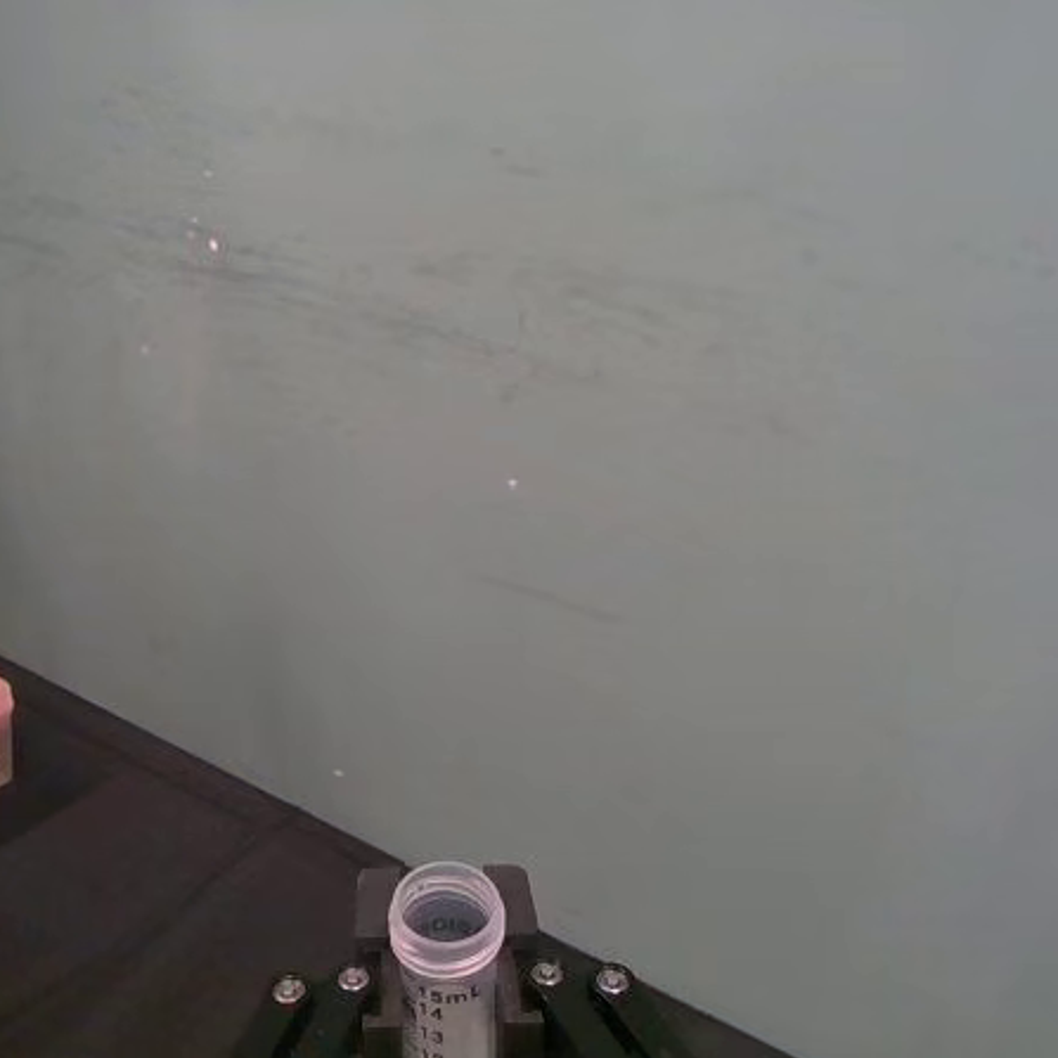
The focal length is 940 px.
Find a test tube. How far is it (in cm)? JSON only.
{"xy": [448, 910], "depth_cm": 14.5}
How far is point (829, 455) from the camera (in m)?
0.609
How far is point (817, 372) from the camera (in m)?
0.595
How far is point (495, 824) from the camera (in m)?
0.862
